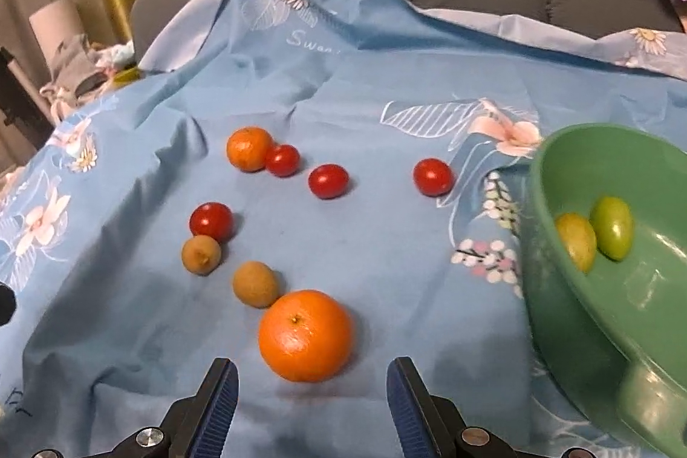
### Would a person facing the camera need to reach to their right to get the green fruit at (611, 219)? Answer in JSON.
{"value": "no"}

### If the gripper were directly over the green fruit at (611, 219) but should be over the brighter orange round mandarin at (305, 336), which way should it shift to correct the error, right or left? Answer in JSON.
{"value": "left"}

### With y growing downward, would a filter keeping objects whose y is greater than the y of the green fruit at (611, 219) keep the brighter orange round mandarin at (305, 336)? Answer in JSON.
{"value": "yes"}

